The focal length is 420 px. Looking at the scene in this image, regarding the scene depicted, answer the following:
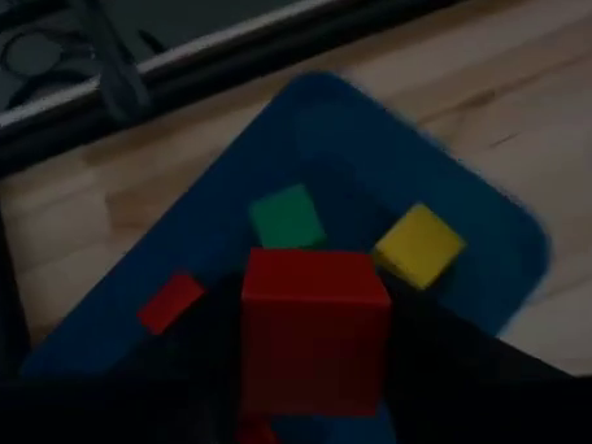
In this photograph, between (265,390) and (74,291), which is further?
(74,291)

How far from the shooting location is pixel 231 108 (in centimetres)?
25.0

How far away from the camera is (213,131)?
24.7 cm

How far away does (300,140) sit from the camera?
0.640 ft

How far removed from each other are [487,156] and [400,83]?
6.5cm

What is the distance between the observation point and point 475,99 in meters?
0.250

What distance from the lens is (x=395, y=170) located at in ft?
0.645

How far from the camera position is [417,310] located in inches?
3.25

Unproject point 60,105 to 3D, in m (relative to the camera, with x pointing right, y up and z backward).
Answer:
(-0.133, 0.065, -0.229)

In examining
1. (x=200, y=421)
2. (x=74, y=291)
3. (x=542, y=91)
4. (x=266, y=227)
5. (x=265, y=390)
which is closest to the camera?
(x=200, y=421)

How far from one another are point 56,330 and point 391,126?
0.522 feet

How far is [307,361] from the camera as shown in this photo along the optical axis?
0.085 metres

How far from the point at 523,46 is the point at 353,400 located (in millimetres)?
255

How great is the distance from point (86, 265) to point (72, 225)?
0.025 m

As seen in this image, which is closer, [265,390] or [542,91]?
[265,390]

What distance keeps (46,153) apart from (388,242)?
19.5cm

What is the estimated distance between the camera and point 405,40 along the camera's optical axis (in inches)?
10.24

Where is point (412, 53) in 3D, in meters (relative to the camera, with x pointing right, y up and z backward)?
(0.070, 0.102, -0.258)

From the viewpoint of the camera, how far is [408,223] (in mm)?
179

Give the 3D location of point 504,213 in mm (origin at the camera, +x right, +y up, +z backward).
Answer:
(83, 3, -171)

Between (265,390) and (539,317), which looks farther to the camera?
(539,317)

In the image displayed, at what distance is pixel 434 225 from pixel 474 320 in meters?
0.041

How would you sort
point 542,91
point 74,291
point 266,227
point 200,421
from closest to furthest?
point 200,421 → point 266,227 → point 74,291 → point 542,91
